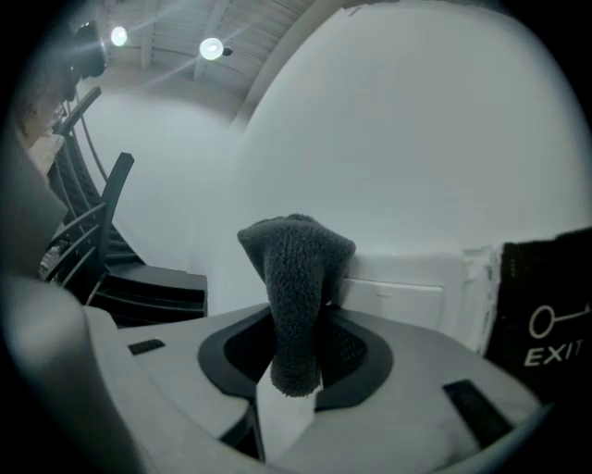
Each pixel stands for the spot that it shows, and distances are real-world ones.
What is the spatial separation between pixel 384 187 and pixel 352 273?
0.068m

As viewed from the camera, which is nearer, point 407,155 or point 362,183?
point 407,155

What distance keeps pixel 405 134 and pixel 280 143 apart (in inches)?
9.65

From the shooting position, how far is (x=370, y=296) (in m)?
0.081

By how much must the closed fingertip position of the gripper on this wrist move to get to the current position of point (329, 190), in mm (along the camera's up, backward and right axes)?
(95, -26, 40)

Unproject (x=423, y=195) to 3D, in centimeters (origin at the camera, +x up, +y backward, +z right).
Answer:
(2.2, -6.6, 7.7)

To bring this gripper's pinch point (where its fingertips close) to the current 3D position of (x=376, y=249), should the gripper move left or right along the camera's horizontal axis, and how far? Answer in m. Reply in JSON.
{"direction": "right", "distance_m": 0.061}

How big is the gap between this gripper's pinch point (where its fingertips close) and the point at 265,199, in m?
0.201

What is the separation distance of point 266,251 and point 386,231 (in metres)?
0.079

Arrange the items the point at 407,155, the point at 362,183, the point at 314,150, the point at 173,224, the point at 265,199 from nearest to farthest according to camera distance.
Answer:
the point at 407,155 → the point at 362,183 → the point at 314,150 → the point at 265,199 → the point at 173,224

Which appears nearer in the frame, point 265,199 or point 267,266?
point 267,266

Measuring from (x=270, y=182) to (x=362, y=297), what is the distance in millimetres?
242

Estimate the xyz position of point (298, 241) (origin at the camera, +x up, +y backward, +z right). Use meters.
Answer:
(-0.005, -0.084, 0.001)

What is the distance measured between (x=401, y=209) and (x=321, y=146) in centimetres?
12.5

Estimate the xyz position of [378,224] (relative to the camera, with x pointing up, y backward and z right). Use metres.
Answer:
(0.006, -0.088, 0.057)

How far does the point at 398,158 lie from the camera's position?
0.081 m

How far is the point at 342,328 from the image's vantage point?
0.215ft

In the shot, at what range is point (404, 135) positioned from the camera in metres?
0.077

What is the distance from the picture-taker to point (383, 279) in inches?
3.03

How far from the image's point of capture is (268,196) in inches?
9.98

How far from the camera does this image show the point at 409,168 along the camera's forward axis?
2.92 inches

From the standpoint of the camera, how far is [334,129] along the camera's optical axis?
0.462ft

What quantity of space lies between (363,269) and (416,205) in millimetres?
54

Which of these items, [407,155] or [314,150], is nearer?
[407,155]

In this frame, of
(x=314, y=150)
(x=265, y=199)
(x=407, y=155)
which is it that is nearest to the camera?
(x=407, y=155)

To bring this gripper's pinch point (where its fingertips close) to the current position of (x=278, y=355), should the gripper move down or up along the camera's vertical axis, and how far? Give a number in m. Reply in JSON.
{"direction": "down", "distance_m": 0.037}

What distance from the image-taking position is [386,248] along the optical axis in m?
0.081
